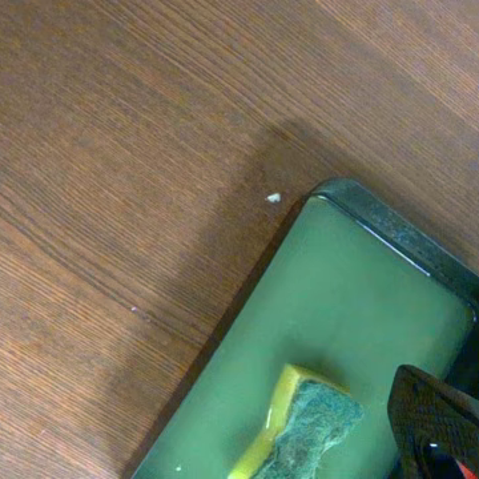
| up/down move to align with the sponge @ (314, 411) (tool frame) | down: 15.8cm |
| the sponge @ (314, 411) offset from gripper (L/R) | right: 9.0cm |
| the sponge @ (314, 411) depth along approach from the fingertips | 13.8cm |
